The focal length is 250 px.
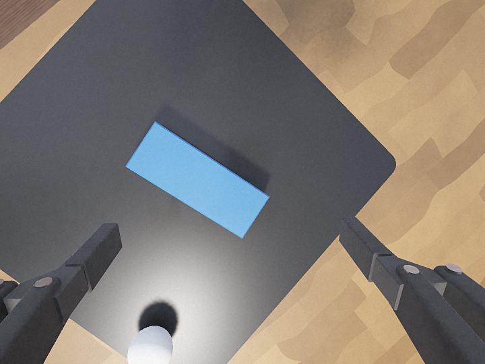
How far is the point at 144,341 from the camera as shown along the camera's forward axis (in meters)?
0.223

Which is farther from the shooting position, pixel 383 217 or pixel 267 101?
pixel 383 217

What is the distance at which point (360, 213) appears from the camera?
273 millimetres

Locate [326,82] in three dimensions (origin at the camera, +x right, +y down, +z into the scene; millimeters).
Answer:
(87, -102, 258)

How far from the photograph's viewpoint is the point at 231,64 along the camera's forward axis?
9.62 inches

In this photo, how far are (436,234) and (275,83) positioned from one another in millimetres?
249

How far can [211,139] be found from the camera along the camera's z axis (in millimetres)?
247

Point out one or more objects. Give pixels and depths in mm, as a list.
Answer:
- block [197, 180]: 224 mm
- ball [151, 346]: 221 mm

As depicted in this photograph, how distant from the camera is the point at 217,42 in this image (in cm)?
24.1

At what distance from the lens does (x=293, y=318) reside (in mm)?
272

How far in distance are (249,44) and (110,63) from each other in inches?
5.14

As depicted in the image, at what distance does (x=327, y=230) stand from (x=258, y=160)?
0.347 feet

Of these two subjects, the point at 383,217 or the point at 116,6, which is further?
the point at 383,217

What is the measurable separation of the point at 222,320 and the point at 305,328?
9.2 cm

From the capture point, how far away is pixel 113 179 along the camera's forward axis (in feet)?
0.784

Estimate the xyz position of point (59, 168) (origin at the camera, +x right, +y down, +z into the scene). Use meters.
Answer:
(-0.169, -0.013, 0.232)

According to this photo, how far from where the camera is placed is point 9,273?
23.4 cm
